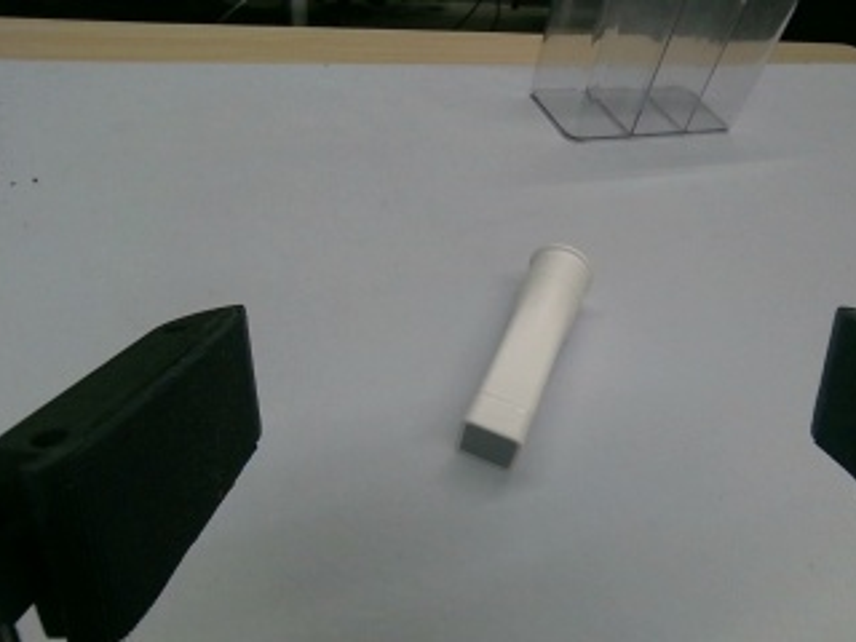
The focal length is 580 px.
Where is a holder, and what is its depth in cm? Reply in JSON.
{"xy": [654, 68], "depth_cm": 32.9}
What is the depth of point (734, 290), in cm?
27.4
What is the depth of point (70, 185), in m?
0.242
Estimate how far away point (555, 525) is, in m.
0.179
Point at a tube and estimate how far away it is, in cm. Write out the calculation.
Position in the image: (528, 349)
Endpoints: (501, 342), (553, 364)
Apparent size = sqrt((553 - 501)^2 + (364 - 342)^2) = 56 px
True size: about 1.9 cm
Distance from the camera = focal length * true size / apparent size = 580 * 1.9 / 56 = 19.7 cm
